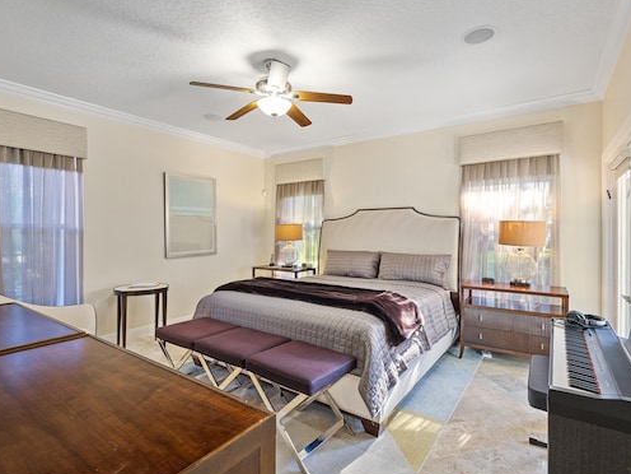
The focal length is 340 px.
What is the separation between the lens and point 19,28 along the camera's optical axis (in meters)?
2.36

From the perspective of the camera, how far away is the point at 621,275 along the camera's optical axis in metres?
2.56

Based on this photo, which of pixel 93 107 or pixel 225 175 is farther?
pixel 225 175

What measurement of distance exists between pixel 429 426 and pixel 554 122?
3052 millimetres

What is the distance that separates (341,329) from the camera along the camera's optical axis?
88.2 inches

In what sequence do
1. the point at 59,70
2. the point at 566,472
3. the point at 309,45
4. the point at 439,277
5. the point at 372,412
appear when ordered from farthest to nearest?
the point at 439,277 → the point at 59,70 → the point at 309,45 → the point at 372,412 → the point at 566,472

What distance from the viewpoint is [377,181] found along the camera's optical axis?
14.9 feet

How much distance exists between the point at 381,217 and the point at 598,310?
2418 mm

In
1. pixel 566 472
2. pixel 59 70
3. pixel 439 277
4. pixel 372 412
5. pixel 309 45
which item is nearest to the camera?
pixel 566 472

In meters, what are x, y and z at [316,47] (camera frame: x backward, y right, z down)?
(-2.48, 0.01, -1.37)

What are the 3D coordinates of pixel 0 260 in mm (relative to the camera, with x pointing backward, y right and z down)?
(-3174, -2768, 206)

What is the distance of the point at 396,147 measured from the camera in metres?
4.37

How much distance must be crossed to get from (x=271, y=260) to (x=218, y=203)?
1.24m

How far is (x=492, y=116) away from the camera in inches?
144

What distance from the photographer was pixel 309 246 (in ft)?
17.1

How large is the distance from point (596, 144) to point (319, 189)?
3.25 m

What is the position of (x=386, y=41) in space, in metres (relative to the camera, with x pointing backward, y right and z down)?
(-2.36, 0.50, -1.37)

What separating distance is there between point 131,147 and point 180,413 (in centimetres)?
403

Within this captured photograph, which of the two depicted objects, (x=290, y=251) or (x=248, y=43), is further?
(x=290, y=251)

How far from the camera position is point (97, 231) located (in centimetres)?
381

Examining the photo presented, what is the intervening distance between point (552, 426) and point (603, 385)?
248 millimetres

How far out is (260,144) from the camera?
5246 mm

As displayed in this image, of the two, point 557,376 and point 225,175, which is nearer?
point 557,376
